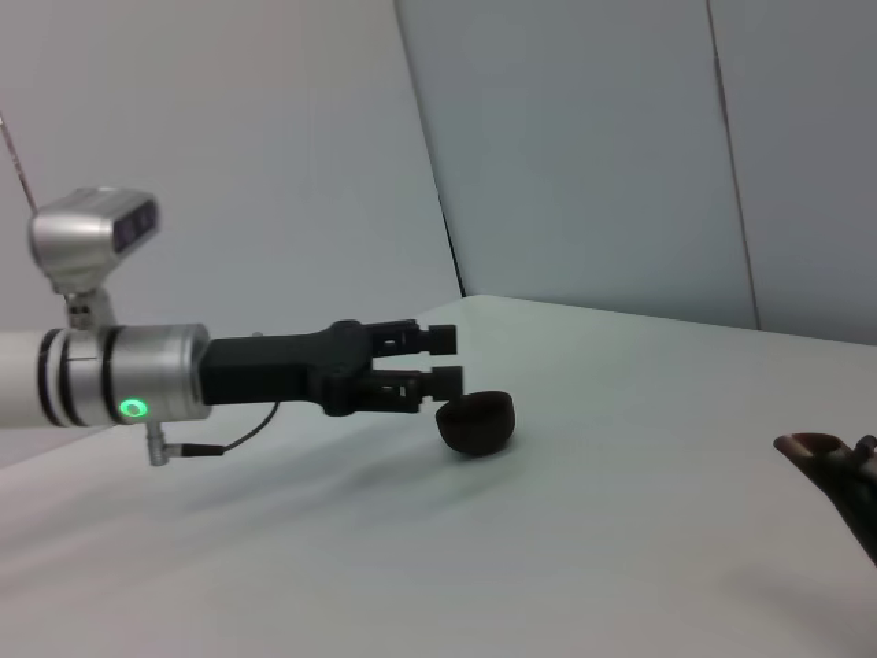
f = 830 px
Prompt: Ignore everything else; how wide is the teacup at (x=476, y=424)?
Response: approx. 4.7 cm

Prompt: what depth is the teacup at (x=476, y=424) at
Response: approx. 51.0 cm

